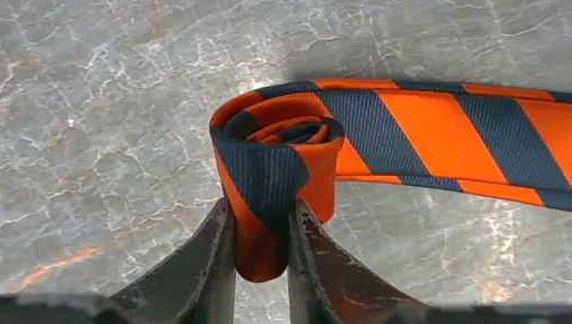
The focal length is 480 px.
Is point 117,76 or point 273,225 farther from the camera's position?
point 117,76

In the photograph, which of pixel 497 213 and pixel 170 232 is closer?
pixel 497 213

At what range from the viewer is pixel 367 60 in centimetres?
19.8

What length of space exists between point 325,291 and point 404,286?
0.15 meters

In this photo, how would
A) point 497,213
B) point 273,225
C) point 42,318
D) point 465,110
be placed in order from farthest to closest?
point 497,213
point 465,110
point 273,225
point 42,318

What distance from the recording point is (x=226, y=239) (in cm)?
11.0

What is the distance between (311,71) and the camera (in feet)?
0.67

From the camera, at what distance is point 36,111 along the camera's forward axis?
8.86 inches

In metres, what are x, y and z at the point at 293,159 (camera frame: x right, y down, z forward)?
(0.002, -0.001, 0.124)

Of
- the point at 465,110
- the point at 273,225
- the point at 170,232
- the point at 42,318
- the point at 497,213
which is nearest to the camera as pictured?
the point at 42,318

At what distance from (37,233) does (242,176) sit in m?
0.17

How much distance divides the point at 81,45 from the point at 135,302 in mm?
175

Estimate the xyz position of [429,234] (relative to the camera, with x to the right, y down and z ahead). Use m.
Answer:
(0.062, 0.031, 0.211)

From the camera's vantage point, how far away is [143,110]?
0.22 meters

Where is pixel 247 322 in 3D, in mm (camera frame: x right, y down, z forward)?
(-19, 77, 233)

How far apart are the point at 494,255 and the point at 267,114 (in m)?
0.12

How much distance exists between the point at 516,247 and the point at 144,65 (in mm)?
180

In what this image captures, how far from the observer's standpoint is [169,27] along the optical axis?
20.7 centimetres

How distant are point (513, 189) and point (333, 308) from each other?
15.1cm

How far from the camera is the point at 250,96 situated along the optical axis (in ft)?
0.53

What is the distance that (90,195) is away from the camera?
9.07 inches

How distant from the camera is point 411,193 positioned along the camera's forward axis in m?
0.21

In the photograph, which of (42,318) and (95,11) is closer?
(42,318)
